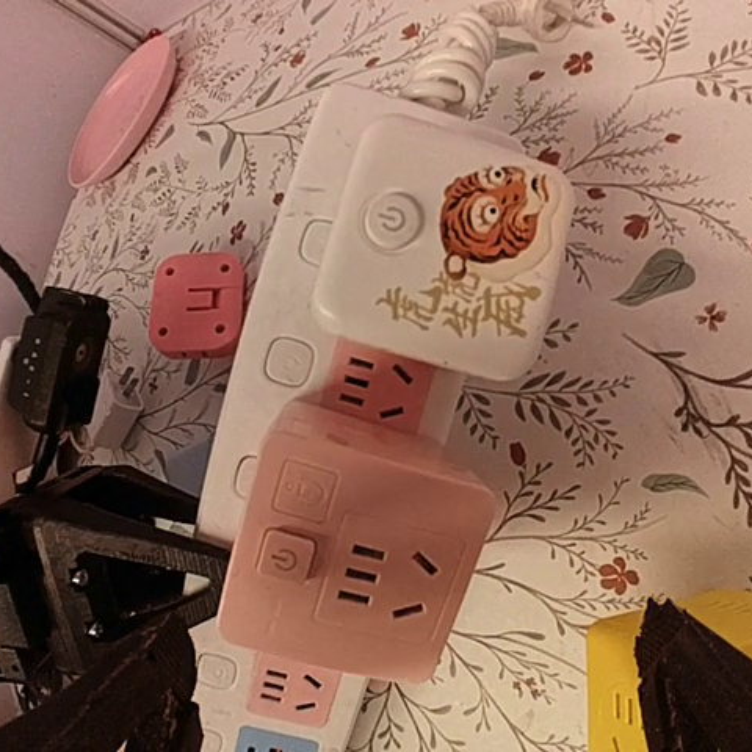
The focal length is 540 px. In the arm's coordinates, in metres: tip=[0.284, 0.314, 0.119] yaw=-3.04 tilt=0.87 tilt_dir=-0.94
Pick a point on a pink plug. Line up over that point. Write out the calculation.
Pink plug: pixel (361, 549)
Spot straight below the gripper: (570, 579)
Error right in the image ≈ -0.022 m
Error up in the image ≈ 0.018 m
Image right, in the arm's axes = (cos(yaw), sin(yaw)) = (cos(-3.04), sin(-3.04)) = (-0.995, -0.101)
Image up, in the arm's axes = (-sin(yaw), cos(yaw)) = (0.101, -0.995)
Move = error right · image right + error up · image up = -0.022 · (-0.995, -0.101) + 0.018 · (0.101, -0.995) = (0.024, -0.016) m
Target = tip + move = (0.284, 0.314) + (0.024, -0.016) = (0.308, 0.298) m
Length of the move = √(0.024² + (-0.016)²) = 0.029 m
Lined up to begin with (within 0.02 m)? 0.029 ≥ 0.02, so no
